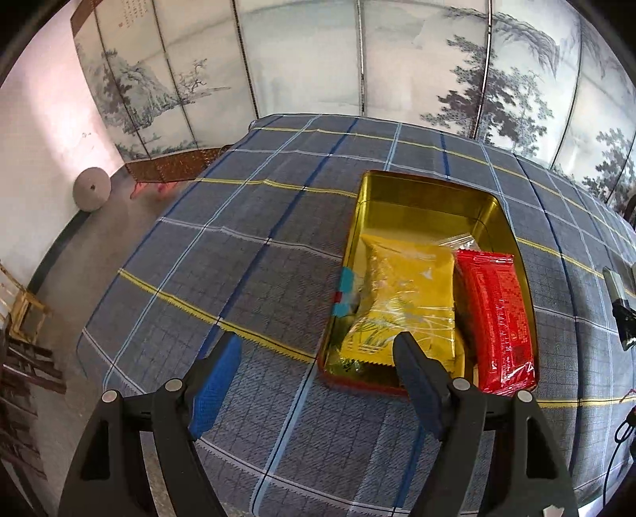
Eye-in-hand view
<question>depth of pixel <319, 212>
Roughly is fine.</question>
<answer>30 cm.</answer>
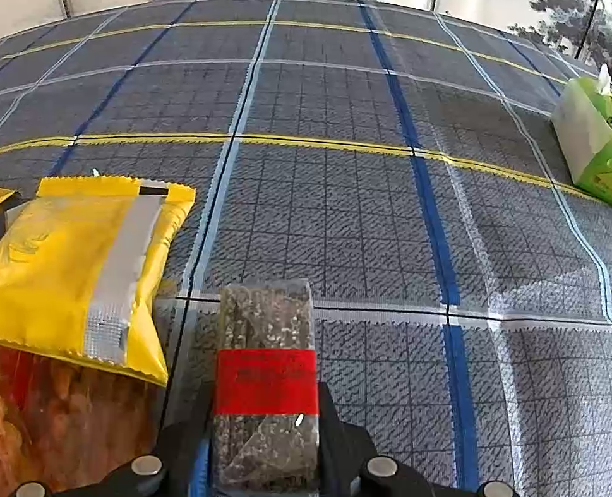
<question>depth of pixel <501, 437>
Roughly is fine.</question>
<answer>12 cm.</answer>
